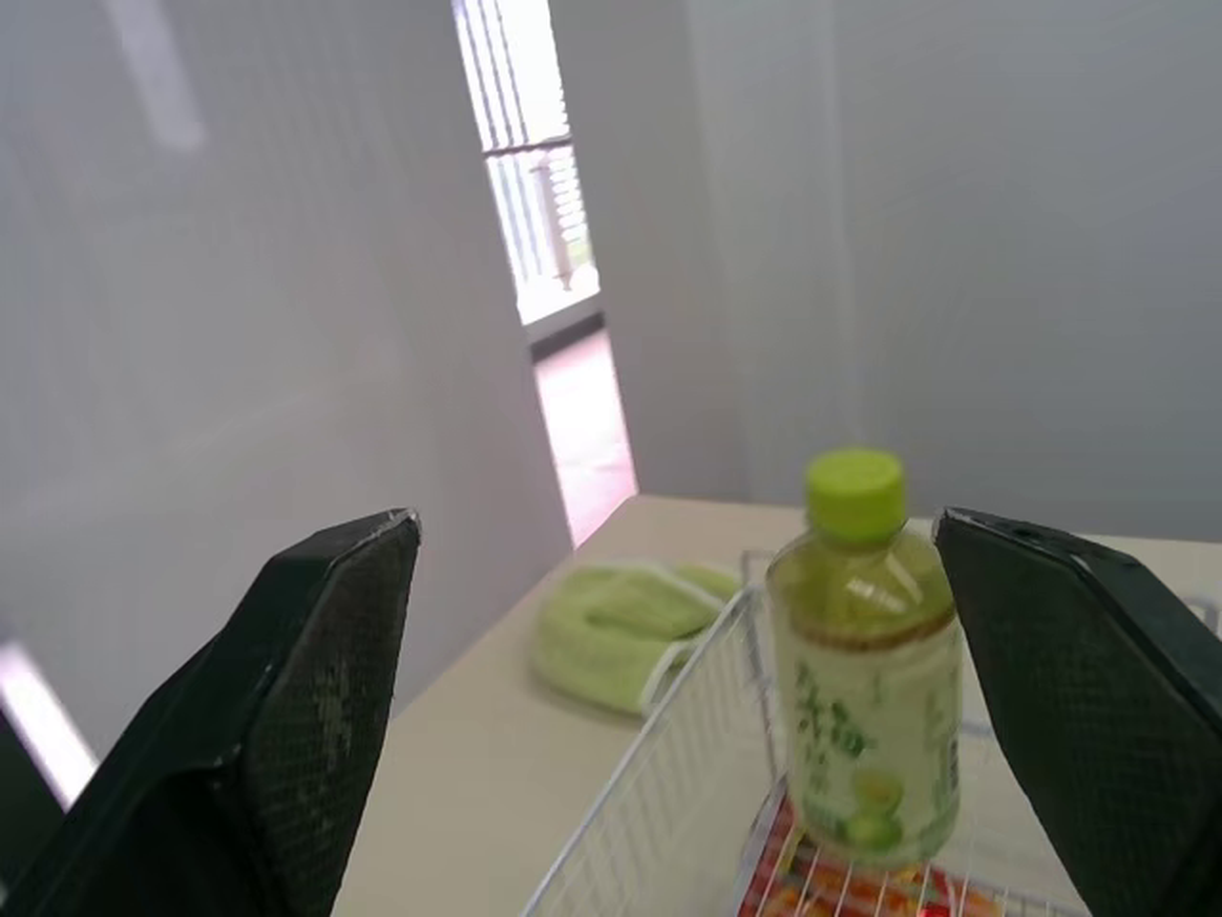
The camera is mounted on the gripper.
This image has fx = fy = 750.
(1) how wide would u say the green cap is
Solution: 1.0 inches.
